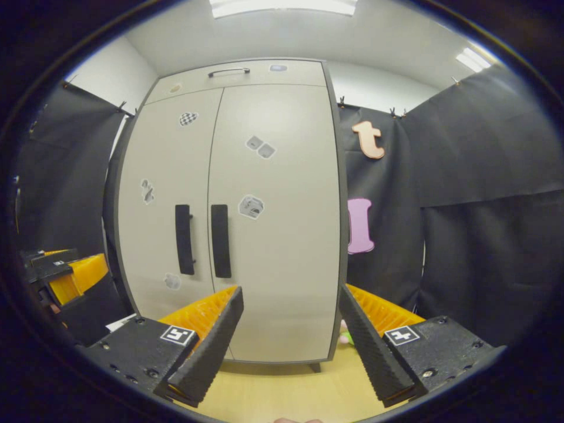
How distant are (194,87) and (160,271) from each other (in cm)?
52.0

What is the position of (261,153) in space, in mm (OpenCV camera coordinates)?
(-40, -128, 347)

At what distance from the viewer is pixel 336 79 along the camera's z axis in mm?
994

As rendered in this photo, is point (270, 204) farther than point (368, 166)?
No

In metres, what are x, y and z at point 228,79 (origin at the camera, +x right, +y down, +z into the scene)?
(-0.141, -0.384, 0.354)

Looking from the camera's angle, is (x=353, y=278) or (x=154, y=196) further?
(x=353, y=278)

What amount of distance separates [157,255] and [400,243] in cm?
110.0

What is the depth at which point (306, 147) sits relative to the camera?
34.9cm

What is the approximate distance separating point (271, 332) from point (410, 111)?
149.7cm

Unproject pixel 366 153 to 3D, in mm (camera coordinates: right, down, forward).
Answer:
(473, -377, 937)

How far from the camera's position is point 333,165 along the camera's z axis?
34.7 cm

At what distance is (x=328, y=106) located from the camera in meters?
0.355

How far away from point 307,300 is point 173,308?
314 mm

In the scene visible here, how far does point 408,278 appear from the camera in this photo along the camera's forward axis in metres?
0.885

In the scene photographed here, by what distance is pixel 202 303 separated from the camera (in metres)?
0.113

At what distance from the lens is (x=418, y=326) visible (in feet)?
0.202

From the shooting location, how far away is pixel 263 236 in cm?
34.0

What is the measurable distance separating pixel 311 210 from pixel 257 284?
0.631 ft

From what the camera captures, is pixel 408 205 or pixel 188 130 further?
pixel 408 205

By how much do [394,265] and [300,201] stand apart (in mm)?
889

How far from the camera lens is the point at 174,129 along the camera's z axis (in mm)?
344
